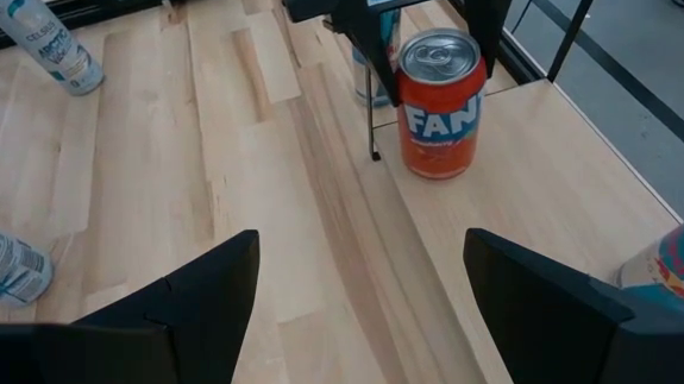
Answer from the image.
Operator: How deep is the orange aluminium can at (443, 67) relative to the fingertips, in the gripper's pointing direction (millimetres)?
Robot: 173
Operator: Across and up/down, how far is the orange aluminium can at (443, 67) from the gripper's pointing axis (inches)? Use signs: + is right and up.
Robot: 2.6, 1.3
